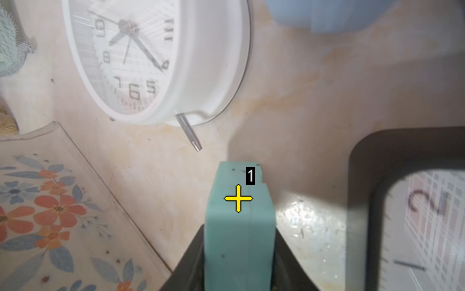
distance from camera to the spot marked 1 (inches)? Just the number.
3.0
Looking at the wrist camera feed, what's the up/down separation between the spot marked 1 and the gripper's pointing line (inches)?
1.2 up
